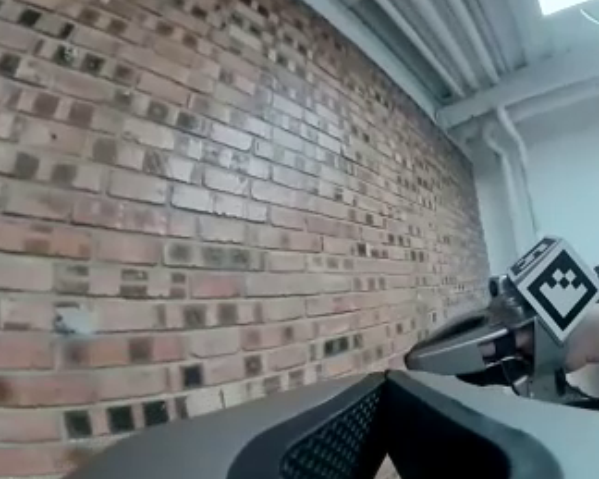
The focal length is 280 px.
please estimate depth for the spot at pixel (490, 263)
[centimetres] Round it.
Roughly 203 cm from the viewpoint.
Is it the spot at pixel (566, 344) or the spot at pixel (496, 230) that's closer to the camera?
The spot at pixel (566, 344) is nearer.
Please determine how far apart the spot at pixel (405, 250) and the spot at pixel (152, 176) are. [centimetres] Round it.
Around 97 cm.
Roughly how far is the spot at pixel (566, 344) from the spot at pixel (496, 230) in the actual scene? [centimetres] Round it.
About 238 cm.
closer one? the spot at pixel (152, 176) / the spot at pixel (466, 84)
Closer: the spot at pixel (152, 176)
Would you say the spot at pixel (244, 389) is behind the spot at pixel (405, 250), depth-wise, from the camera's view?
no
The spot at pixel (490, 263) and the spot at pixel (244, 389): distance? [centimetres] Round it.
Approximately 226 cm.
